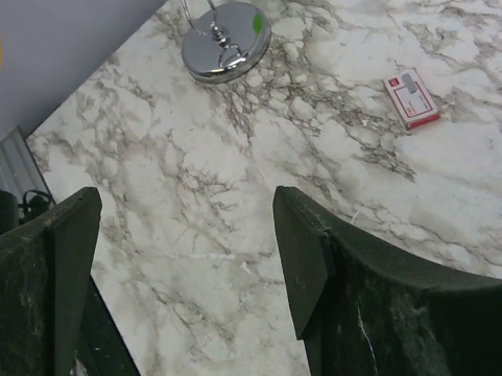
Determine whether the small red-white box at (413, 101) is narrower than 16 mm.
No.
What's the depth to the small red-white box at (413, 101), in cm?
It's roughly 46.1 cm from the lens.
